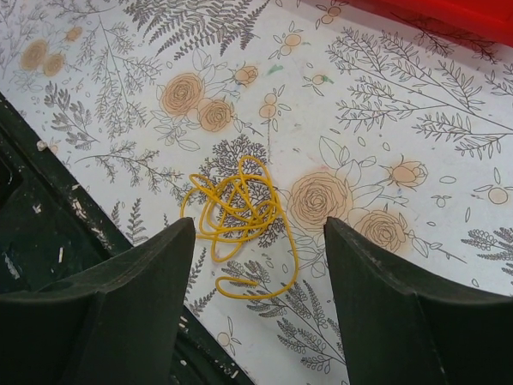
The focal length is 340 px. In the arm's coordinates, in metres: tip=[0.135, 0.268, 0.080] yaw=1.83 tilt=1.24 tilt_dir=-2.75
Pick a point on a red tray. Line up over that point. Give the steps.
Red tray: pixel (493, 5)
Going straight down, the gripper lands at: (296, 248)
Error right in the image: about 0.119 m
Error up in the image: about 0.114 m
Image right, in the arm's axes = (cos(yaw), sin(yaw)) = (cos(1.83), sin(1.83)) = (-0.256, 0.967)
Image up, in the arm's axes = (-sin(yaw), cos(yaw)) = (-0.967, -0.256)
Move = error right * image right + error up * image up = 0.119 * (-0.256, 0.967) + 0.114 * (-0.967, -0.256) = (-0.141, 0.086) m
New position = tip + move = (0.135, 0.268) + (-0.141, 0.086) = (-0.006, 0.354) m
Distance to move = sqrt((-0.141)^2 + 0.086^2) = 0.165 m
Lined up before the move (within 0.02 m)? 0.165 >= 0.02, so no
